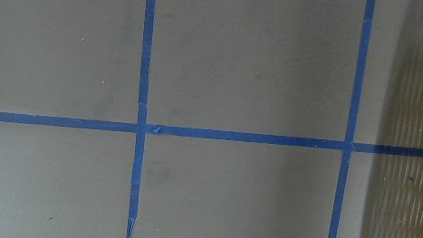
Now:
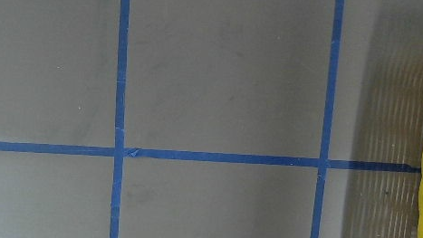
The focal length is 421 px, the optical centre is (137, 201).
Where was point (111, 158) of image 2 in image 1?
[133, 135]
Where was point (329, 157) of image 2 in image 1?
[354, 140]
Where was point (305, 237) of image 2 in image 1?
[326, 221]
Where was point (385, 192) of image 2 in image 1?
[409, 177]
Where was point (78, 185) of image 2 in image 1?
[99, 161]
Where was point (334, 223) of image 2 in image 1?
[356, 208]
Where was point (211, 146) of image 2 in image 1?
[235, 125]
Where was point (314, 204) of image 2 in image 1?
[337, 187]
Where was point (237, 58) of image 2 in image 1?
[266, 35]
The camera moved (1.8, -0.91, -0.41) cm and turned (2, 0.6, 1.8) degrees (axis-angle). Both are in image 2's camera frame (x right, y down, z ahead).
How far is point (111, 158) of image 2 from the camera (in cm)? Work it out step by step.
In image 1: (133, 135)
Lens distortion: small
Corrected for the turn = (133, 135) rotated by (-2, -0.6, -1.8) degrees = (127, 150)
Disparity in x = 127 − 111 = 16 px
Pixels from centre = 127 − 137 = -10 px
Depth = (focal length × move right − pixels from centre × move ahead) ÷ disparity = (421 × 1.8 − (-10) × (-0.41)) ÷ 16 = (757.8 − 4.1) ÷ 16 = 753.7 ÷ 16 = 47.1 cm
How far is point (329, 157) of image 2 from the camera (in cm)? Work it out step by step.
In image 1: (354, 140)
Lens distortion: small
Corrected for the turn = (354, 140) rotated by (-2, -0.6, -1.8) degrees = (346, 149)
Disparity in x = 346 − 329 = 17 px
Pixels from centre = 346 − 137 = 209 px
Depth = (focal length × move right − pixels from centre × move ahead) ÷ disparity = (421 × 1.8 − 209 × (-0.41)) ÷ 17 = (757.8 − (-85.69)) ÷ 17 = 843.49 ÷ 17 = 49.6 cm
